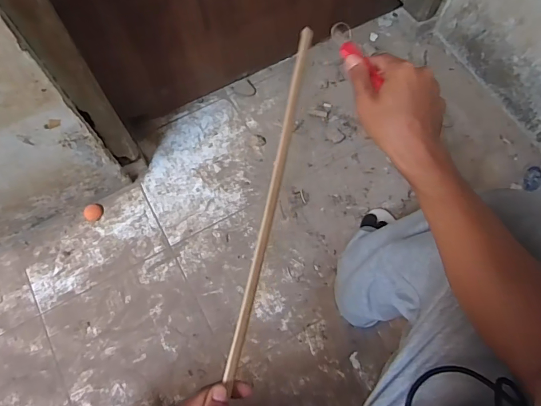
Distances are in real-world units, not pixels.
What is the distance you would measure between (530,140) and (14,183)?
114.7cm

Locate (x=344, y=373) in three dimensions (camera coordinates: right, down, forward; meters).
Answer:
(0.149, 0.343, 0.817)

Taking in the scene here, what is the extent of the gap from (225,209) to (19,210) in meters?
0.43

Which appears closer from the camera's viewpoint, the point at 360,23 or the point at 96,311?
the point at 96,311

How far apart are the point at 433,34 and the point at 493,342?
95.3cm

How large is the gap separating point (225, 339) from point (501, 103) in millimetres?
885

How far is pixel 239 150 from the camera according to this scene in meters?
1.00

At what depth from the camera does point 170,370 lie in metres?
0.82

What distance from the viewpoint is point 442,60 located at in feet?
3.62

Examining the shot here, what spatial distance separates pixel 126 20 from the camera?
28.91 inches

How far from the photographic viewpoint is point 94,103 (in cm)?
72.8

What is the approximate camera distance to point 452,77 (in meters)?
1.09

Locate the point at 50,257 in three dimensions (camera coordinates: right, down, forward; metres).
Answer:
(-0.491, 0.121, 0.906)

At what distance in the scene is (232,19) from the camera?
2.913ft

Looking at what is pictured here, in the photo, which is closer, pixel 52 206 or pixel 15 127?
pixel 15 127

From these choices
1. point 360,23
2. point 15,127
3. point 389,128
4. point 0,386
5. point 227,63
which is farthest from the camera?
point 360,23

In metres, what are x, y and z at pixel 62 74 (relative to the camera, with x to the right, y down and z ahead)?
(-0.325, -0.202, 0.635)

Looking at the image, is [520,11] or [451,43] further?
[451,43]

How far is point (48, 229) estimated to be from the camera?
91.2cm

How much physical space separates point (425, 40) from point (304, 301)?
0.78m

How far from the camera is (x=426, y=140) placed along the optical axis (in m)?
0.40

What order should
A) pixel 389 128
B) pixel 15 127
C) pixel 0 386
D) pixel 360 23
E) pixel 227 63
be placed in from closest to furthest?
pixel 389 128
pixel 15 127
pixel 0 386
pixel 227 63
pixel 360 23

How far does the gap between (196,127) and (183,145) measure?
0.199ft
